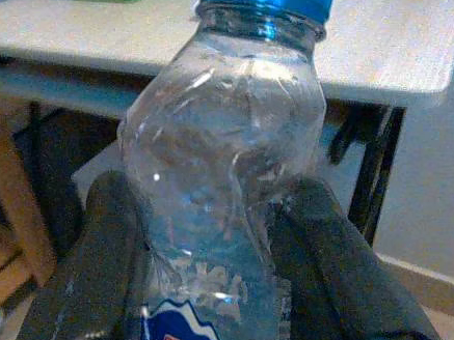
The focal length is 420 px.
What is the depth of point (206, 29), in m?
0.085
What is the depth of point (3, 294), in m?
0.918
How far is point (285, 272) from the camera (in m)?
0.083
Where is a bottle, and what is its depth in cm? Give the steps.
Position in the image: (220, 133)
Edge pixels: (126, 173), (287, 188)
Apparent size = sqrt((287 - 126)^2 + (188 - 173)^2) = 162 px
True size: about 3.3 cm
Depth = focal length * true size / apparent size = 420 * 3.3 / 162 = 8.6 cm
